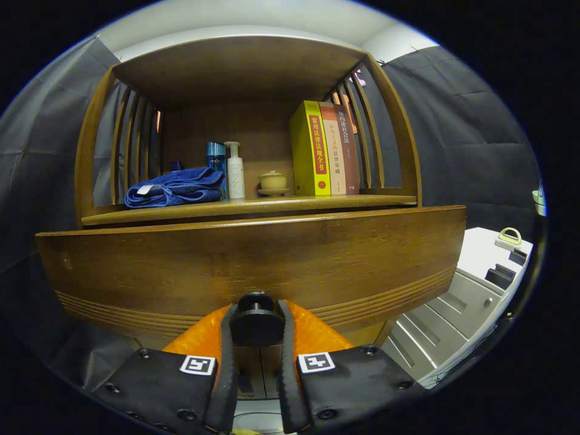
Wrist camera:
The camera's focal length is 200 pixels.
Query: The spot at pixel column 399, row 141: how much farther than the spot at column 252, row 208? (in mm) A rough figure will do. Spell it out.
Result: sixty-eight millimetres
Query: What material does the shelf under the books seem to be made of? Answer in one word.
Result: Wood
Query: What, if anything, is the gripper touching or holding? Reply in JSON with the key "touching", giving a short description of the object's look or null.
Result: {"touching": "round black knob"}
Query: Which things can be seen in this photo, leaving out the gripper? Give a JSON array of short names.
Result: ["wooden shelf", "wooden front panel", "blue cloth", "white pump bottle", "blue bottle", "small lidded pot", "books", "dark curtain", "white cabinet"]
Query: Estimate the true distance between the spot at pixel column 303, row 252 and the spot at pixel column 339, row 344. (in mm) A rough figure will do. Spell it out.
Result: eighty-two millimetres
